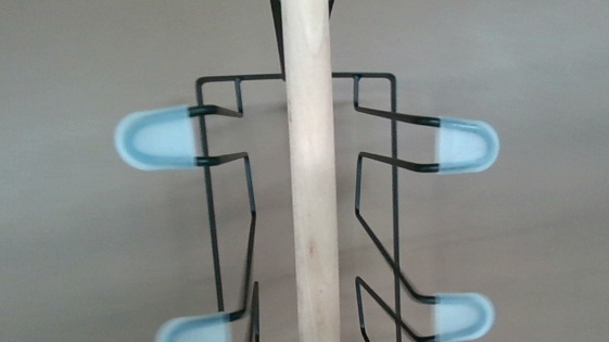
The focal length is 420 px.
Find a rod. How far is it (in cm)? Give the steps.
Pixel: (305, 4)
Opposite edges: (295, 234), (337, 232)
Apparent size = √((337 - 295)² + (234 - 232)²) = 42 px
Actual size ≈ 1.3 cm
Depth = focal length · actual size / apparent size = 420 · 1.3 / 42 = 13.0 cm
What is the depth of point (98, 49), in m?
0.348
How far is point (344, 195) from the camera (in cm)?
38.5
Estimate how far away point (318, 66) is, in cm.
12.4
